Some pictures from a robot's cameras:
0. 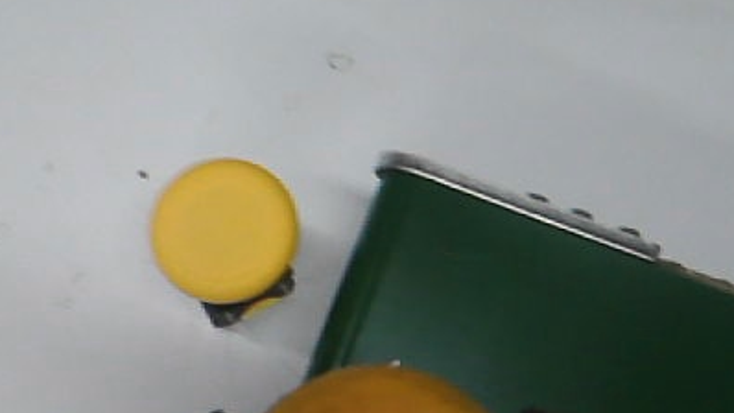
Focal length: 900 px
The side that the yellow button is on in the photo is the left.
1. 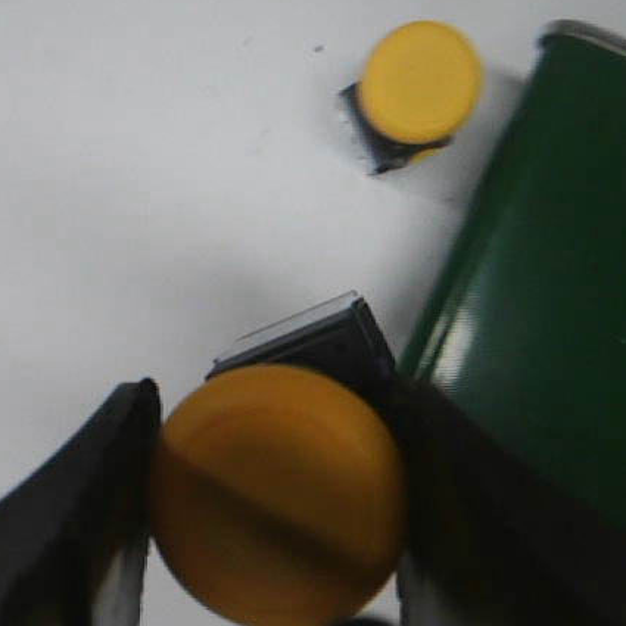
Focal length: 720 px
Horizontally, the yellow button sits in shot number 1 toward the right.
